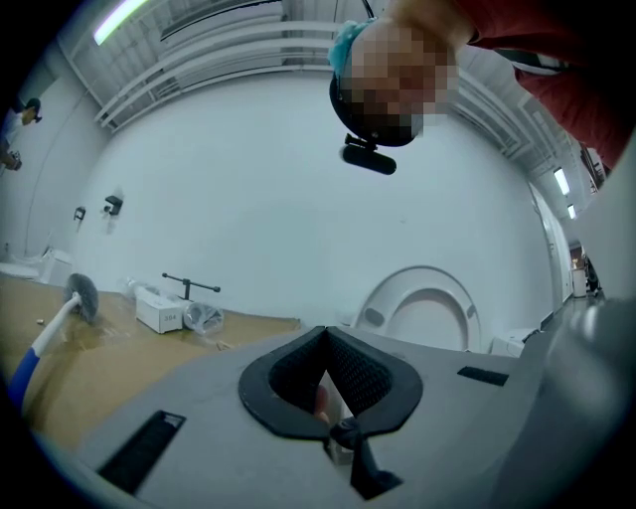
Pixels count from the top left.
Q: Estimate, in the real 3D scene, the distance from the surface at [329, 206] to the surface at [349, 273]. (Unit: cm) Roughly is fine. Just the number.
A: 26
Q: Say which is more distant from the camera: the surface at [458, 281] or the surface at [329, 206].
A: surface at [329, 206]
Q: Find which of the surface at [448, 275] and the surface at [450, 166] lies farther from the camera.
A: surface at [450, 166]
Q: The surface at [349, 273] is less than 21 centimeters from camera, true?
A: no
Q: Estimate the distance between the camera and the surface at [347, 194]. (Unit: cm) Roughly is fine. Just the number.
A: 57
Q: How far is it from the surface at [347, 194] over to the surface at [279, 230], in cm? Roughly is fine. Just the number.
A: 30
Q: In this picture, how far from the camera is the surface at [279, 230], in cm? Roughly is fine. Just the number.
A: 51
